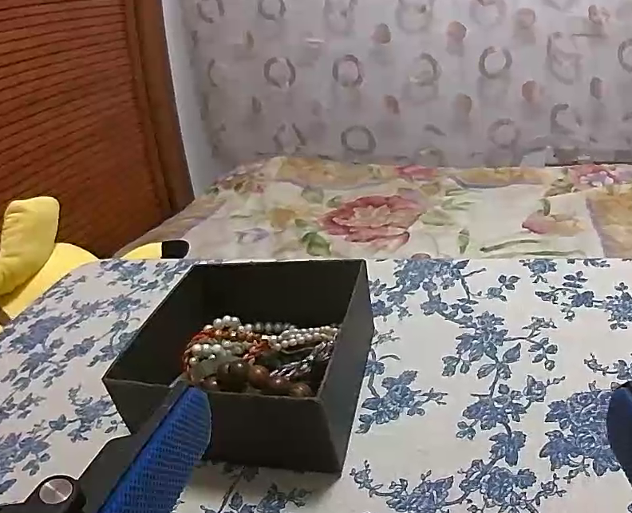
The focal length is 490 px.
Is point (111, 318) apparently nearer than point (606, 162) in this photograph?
Yes

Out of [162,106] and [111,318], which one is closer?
[111,318]

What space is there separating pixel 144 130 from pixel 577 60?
5.547ft

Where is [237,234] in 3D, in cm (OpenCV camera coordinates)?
(-19.4, -5.4, 120.0)

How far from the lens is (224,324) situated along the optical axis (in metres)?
0.336

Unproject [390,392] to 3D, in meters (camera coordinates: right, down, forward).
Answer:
(0.043, 0.081, 0.283)

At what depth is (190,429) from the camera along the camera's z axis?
101mm

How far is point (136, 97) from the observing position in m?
1.326

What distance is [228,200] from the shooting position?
1399 millimetres

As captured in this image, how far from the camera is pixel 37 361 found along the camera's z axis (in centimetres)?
37.6

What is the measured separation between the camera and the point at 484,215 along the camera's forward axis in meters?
1.138

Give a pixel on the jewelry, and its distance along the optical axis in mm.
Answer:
(260,352), 301 mm

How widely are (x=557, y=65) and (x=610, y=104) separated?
0.293m

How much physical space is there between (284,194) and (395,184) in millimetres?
321

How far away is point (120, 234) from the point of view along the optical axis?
1.294 metres

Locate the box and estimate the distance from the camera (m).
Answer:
[284,432], 0.225 m

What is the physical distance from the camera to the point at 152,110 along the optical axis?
1400 millimetres

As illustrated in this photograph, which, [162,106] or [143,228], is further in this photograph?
[162,106]

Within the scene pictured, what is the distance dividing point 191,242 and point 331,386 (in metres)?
0.975
